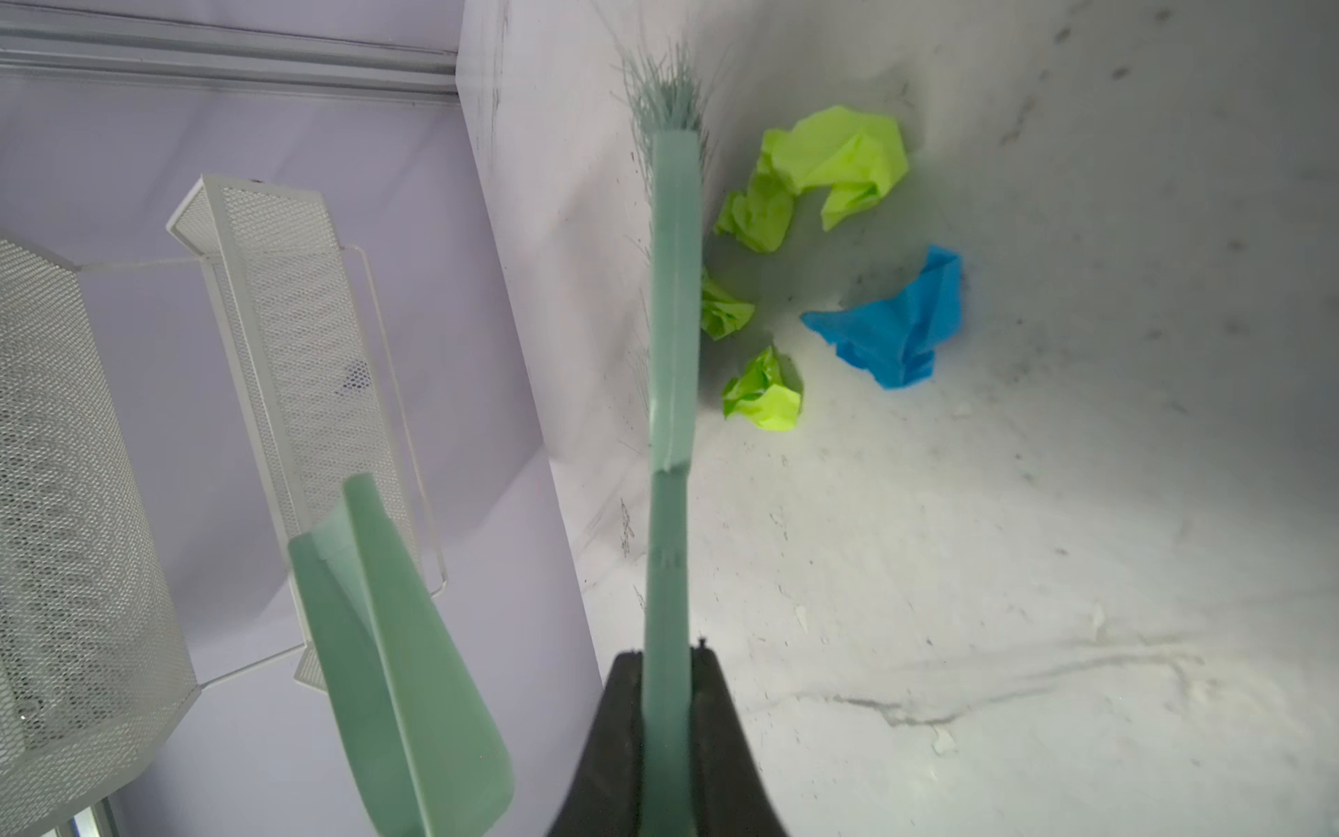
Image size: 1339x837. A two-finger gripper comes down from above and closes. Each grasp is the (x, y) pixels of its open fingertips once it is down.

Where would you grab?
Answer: [[802, 99], [810, 250]]

